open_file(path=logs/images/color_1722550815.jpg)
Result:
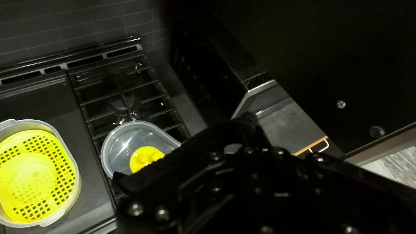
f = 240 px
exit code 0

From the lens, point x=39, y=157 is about 59.0 cm away.
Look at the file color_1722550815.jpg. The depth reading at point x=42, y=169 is 57.9 cm.
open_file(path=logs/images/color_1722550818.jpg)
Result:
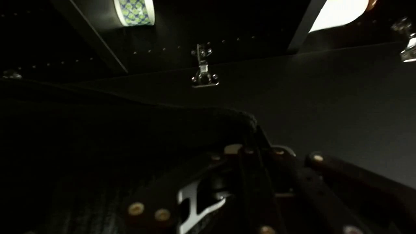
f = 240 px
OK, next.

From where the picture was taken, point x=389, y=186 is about 9.9 cm away.
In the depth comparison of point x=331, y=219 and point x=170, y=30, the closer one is point x=331, y=219.
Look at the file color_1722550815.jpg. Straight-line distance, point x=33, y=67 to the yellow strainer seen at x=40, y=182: 37.5 cm.
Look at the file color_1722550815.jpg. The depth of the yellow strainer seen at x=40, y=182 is 56.8 cm.
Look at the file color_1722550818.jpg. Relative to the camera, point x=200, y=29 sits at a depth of 54.1 cm.
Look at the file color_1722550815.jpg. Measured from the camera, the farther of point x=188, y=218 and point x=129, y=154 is point x=129, y=154.
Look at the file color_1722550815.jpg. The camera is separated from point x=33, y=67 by 73.2 cm.
